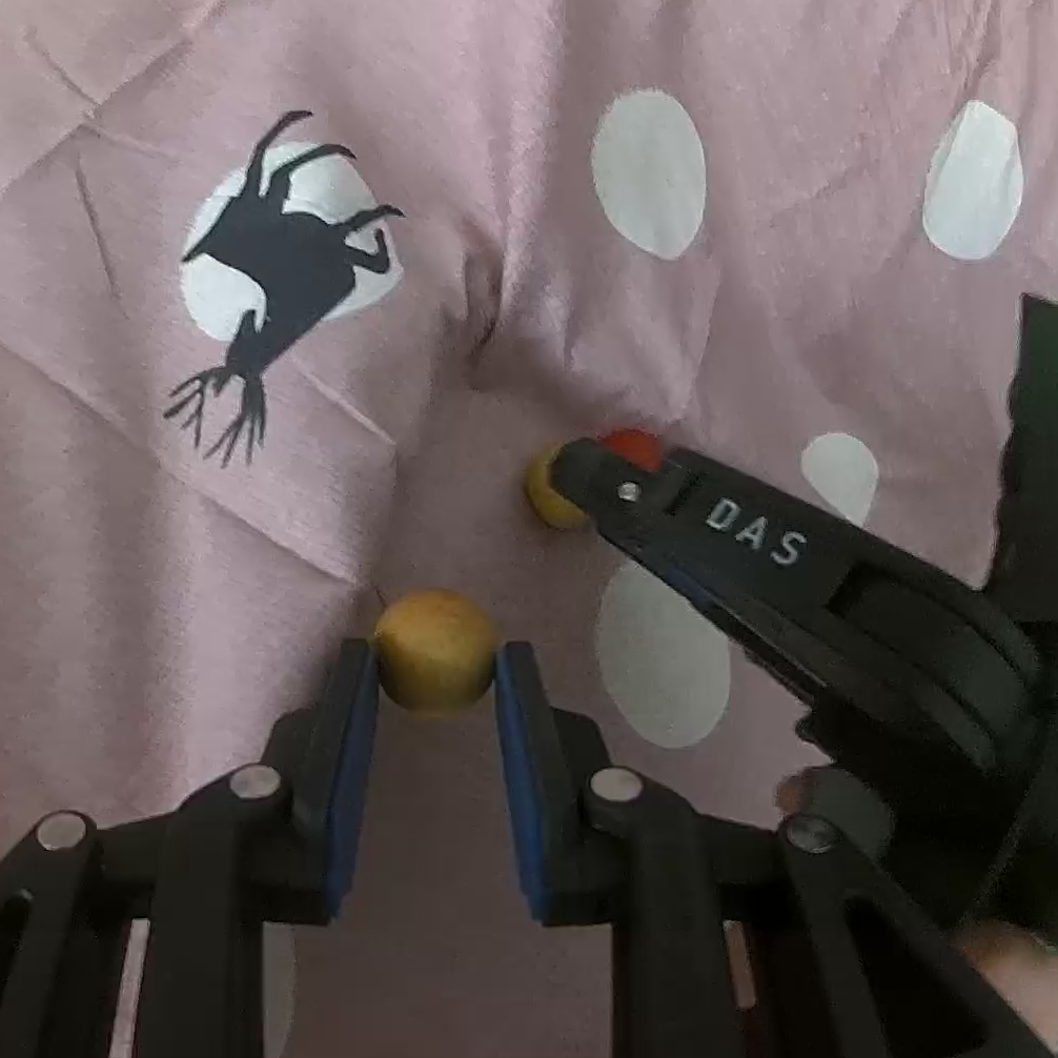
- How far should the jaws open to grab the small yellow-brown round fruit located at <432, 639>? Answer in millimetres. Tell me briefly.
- About 22mm.
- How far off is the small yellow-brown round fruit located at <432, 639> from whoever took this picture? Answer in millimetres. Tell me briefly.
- Approximately 113mm.
